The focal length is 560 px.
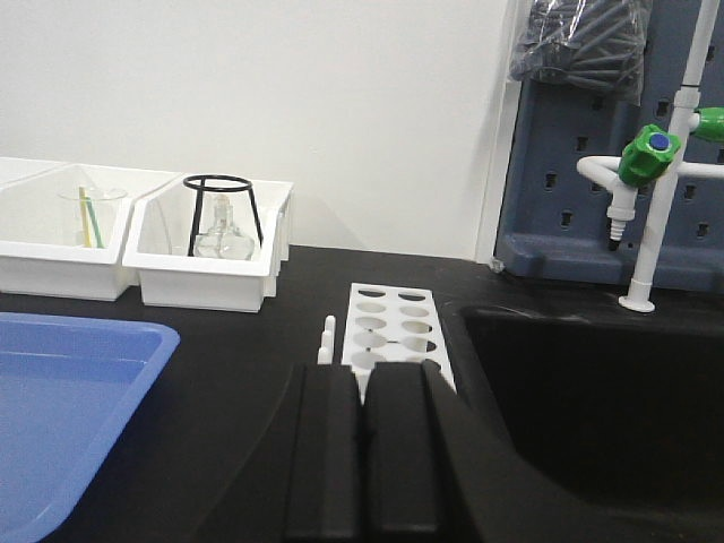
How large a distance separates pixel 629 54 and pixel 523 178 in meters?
0.207

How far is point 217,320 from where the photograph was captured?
609mm

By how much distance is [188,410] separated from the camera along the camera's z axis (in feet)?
1.482

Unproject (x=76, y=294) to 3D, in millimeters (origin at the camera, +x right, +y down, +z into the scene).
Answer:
(-317, 44, 632)

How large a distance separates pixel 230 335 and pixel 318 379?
49.1 centimetres

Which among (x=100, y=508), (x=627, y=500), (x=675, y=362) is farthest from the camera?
(x=627, y=500)

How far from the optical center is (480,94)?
0.824 m

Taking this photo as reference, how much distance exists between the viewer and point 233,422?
44.1 centimetres

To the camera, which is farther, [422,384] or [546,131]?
[546,131]

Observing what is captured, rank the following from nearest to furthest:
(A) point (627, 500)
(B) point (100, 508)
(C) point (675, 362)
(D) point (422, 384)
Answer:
(D) point (422, 384) < (B) point (100, 508) < (C) point (675, 362) < (A) point (627, 500)

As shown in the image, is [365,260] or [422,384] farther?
[365,260]

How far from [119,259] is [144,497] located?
0.308m

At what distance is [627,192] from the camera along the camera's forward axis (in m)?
0.549

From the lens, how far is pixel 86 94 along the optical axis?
0.831 metres

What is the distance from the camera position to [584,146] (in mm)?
816

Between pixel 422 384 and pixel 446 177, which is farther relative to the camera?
pixel 446 177

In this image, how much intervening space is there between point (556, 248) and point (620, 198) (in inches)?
10.66

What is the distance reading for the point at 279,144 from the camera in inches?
33.40

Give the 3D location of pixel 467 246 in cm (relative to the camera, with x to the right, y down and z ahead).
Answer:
(17.0, -1.4, 89.4)

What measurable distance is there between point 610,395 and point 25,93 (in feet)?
3.009

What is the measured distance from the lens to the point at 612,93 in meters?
0.748

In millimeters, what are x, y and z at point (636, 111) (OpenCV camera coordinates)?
(389, -203, 800)

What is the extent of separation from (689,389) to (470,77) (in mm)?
509
